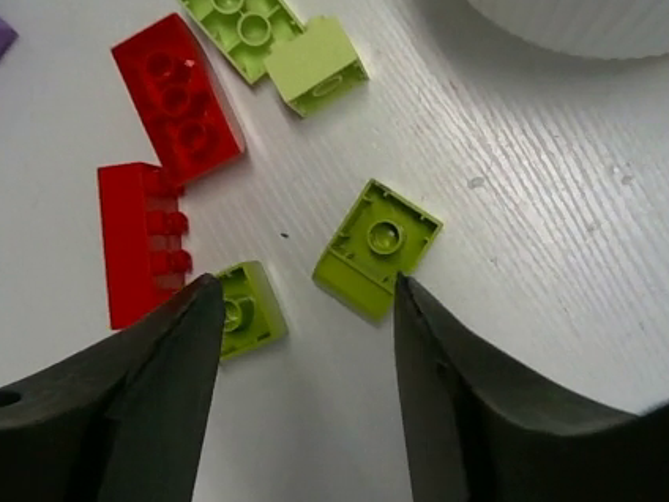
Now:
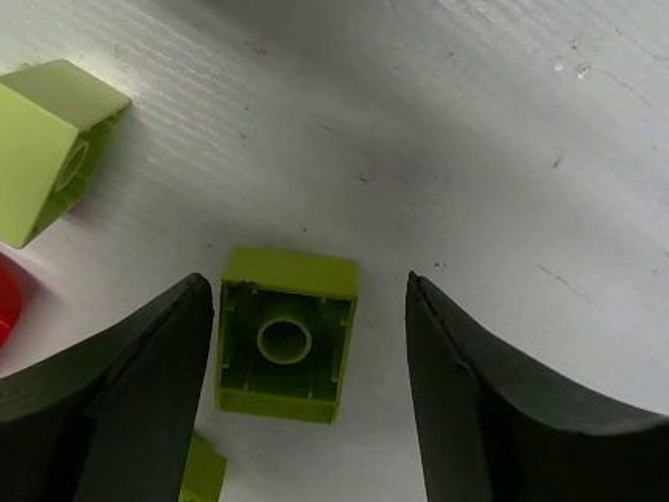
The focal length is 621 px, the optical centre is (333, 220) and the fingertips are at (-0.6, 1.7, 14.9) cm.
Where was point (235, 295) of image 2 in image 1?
[372, 193]
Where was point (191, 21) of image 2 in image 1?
[424, 57]
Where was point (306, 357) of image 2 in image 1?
[393, 253]
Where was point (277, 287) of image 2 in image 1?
[401, 196]
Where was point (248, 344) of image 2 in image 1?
[362, 229]
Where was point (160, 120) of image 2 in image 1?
[376, 98]
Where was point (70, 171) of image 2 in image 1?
[323, 88]
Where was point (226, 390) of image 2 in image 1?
[330, 253]
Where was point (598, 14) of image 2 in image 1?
[648, 152]
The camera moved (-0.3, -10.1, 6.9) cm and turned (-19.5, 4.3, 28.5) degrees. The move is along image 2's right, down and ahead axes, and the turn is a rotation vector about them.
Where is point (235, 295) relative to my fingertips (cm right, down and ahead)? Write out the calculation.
In image 1: (372, 193)
Lens distortion: small
With the camera's turn undone = (372, 193) rotated by (19.5, -4.3, -28.5) degrees = (254, -27)
Parallax in y = -27 - 295 = -322 px
Pixels from centre = -27 - 220 = -247 px
Depth = (focal length * move down - pixels from centre * move ahead) / parallax = (621 * (-10.1) - (-247) * 6.9) / (-322) = (-6272.1 - (-1704.3)) / (-322) = -4567.8 / (-322) = 14.2 cm
Right of the camera = (x - centre x) * depth / focal length = (235 - 333) * 14.2 / 621 = -2.2 cm
Down from the camera = (y - centre y) * depth / focal length = (295 - 220) * 14.2 / 621 = 1.7 cm
Offset = (right, down, depth) - fingertips = (-2.2, 1.7, 14.2) - (-0.6, 1.7, 14.9) = (-1.6, 0.0, -0.7) cm
If I closed now, would that point be between the fingertips? yes
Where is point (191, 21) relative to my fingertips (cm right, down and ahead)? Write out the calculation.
In image 1: (424, 57)
Lens distortion: small
With the camera's turn undone = (424, 57) rotated by (19.5, -4.3, -28.5) degrees = (228, -209)
Parallax in y = -209 - 21 = -230 px
Pixels from centre = -209 - 220 = -429 px
Depth = (focal length * move down - pixels from centre * move ahead) / parallax = (621 * (-10.1) - (-429) * 6.9) / (-230) = (-6272.1 - (-2960.1)) / (-230) = -3312 / (-230) = 14.4 cm
Right of the camera = (x - centre x) * depth / focal length = (191 - 333) * 14.4 / 621 = -3.3 cm
Down from the camera = (y - centre y) * depth / focal length = (21 - 220) * 14.4 / 621 = -4.6 cm
Offset = (right, down, depth) - fingertips = (-3.3, -4.6, 14.4) - (-0.6, 1.7, 14.9) = (-2.7, -6.3, -0.5) cm
If I closed now, would that point be between the fingertips? no
